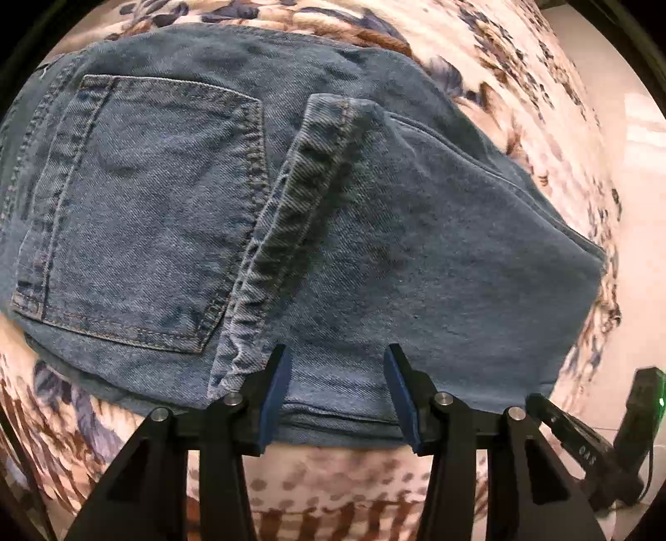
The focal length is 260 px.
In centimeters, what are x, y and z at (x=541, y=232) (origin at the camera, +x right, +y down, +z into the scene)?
(16.2, -3.8, 14.4)

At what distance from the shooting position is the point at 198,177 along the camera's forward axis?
86mm

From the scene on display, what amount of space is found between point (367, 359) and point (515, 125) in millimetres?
235

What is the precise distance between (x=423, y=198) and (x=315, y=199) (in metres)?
0.055

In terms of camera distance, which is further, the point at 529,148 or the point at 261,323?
the point at 529,148

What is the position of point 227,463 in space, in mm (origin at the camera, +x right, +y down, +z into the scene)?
(-27, 46, 46)

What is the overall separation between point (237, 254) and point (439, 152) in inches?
4.53

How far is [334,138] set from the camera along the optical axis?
90 mm

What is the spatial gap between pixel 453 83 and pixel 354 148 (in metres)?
0.128

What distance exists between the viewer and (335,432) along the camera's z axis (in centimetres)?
11.7

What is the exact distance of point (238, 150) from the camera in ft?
0.299

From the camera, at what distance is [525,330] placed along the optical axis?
154mm

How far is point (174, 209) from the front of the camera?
8.5 centimetres

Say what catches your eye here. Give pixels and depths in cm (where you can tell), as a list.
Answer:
- floral bedspread [520, 54]
- jeans [375, 250]: 11.0 cm

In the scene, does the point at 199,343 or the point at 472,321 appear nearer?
the point at 199,343

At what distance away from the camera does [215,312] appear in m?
0.098

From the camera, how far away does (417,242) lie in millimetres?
119
